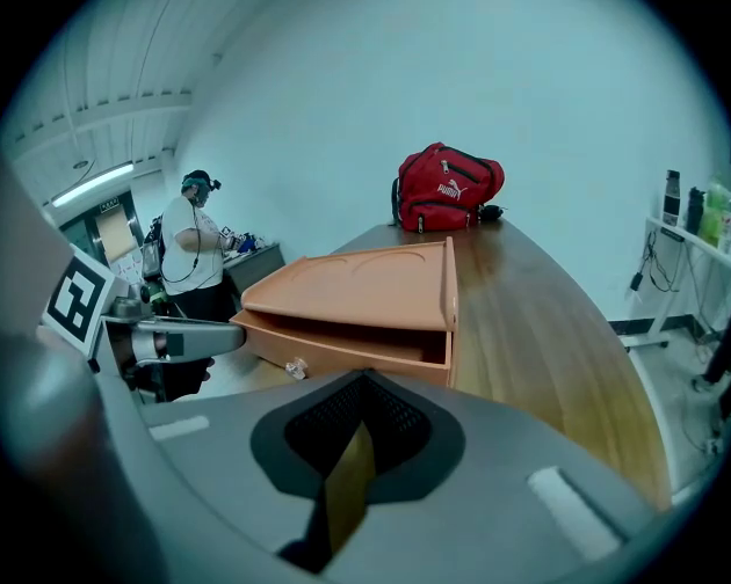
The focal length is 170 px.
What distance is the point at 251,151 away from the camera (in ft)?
2.99

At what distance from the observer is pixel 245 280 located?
1.08 meters

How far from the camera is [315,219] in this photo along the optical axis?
102.2cm

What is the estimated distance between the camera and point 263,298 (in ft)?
0.61

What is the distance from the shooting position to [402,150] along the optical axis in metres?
0.63

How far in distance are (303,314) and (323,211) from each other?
98.0 centimetres

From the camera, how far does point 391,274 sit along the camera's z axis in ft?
0.52

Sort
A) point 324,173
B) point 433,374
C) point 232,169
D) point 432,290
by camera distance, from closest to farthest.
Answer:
point 433,374
point 432,290
point 324,173
point 232,169

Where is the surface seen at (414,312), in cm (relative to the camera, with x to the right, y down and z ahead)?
(3.4, 1.4, 11.9)

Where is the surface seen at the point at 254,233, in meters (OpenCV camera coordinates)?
(-0.963, -0.506, 1.331)

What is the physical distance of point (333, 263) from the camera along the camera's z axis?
0.747 feet

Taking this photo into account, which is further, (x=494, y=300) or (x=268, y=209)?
(x=268, y=209)

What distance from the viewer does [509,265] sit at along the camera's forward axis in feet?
0.82

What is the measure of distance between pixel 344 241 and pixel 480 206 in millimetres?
735

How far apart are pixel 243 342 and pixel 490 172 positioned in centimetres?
70.0

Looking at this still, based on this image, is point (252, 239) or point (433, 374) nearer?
point (433, 374)

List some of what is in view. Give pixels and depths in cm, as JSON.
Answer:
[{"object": "small knob", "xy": [296, 370], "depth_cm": 14.3}]

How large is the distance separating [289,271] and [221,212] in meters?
1.97
